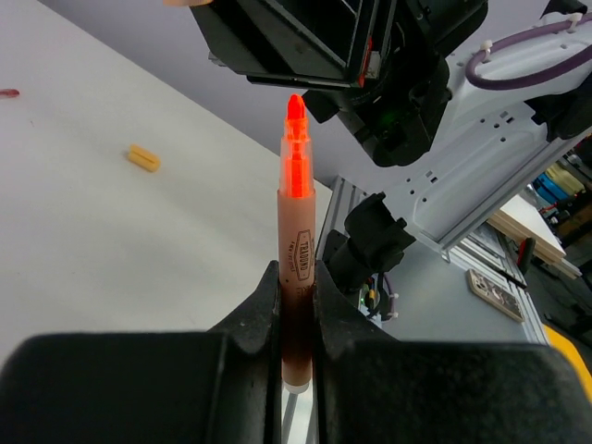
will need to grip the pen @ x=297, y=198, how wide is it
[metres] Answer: 0.010 metres
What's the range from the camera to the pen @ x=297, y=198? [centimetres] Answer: 9.9 centimetres
